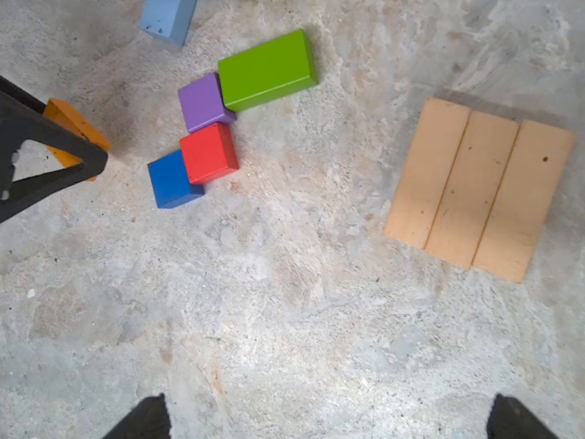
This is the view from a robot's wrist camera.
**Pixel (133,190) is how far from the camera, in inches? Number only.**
11.4

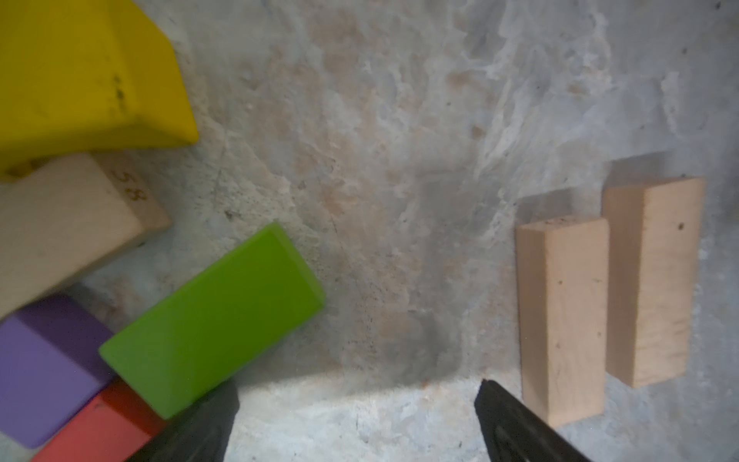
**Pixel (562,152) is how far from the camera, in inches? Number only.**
3.8

